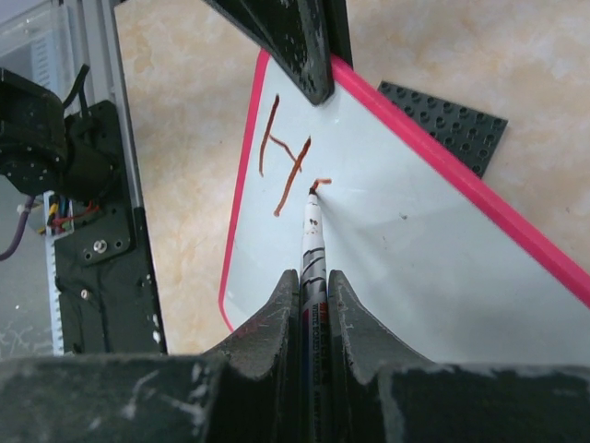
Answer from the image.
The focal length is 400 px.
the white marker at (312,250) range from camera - 0.153 m.
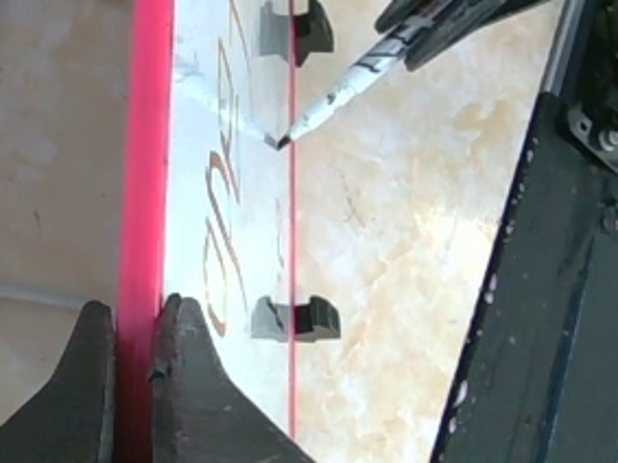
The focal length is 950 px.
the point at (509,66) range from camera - 0.595 m.
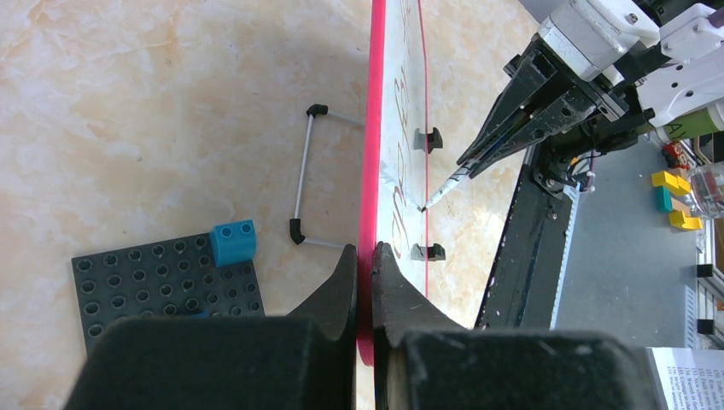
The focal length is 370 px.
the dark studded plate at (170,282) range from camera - 0.294 m.
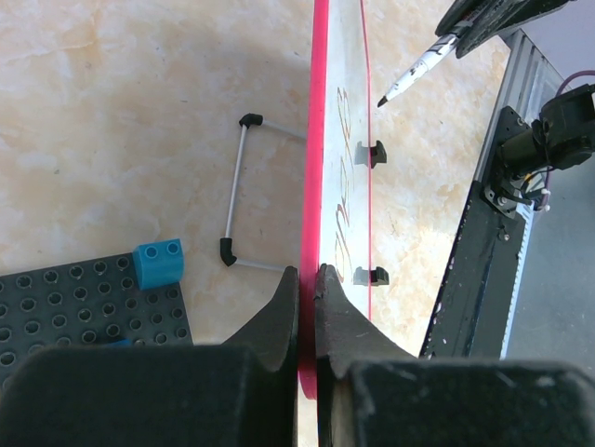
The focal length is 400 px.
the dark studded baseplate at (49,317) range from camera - 0.286 m.
